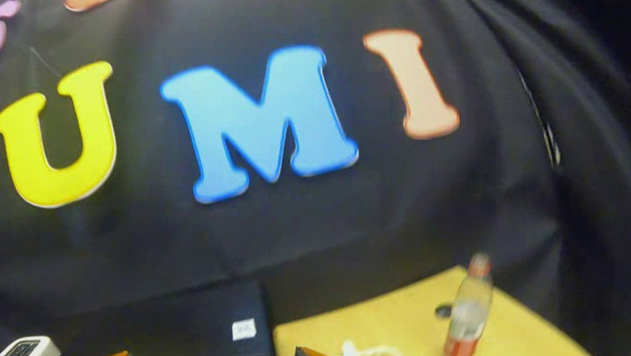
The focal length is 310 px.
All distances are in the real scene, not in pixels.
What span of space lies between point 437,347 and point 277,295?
36.5 centimetres

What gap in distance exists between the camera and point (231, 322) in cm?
39.6

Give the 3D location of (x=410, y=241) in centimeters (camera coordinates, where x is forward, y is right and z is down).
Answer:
(63.4, 21.4, 14.2)

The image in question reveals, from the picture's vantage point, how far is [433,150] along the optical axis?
0.62 metres

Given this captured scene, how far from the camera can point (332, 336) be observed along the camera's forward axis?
0.57m

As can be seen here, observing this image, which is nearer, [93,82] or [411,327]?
[93,82]

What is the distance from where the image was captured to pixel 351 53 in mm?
570

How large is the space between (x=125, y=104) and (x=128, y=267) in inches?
14.45

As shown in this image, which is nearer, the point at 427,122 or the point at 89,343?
the point at 89,343

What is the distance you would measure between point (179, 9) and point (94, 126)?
324 mm

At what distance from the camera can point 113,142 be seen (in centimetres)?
46.2

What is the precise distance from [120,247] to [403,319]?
628 mm

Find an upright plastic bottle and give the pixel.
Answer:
(467, 314)

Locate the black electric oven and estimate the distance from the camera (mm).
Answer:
(189,347), 332 mm

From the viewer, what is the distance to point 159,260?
1.631 feet

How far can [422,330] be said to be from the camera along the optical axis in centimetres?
54.2

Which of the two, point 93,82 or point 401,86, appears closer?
point 93,82

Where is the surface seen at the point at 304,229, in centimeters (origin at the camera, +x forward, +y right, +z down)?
(56.9, -1.9, 11.0)

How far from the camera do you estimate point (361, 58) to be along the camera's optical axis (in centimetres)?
57.6
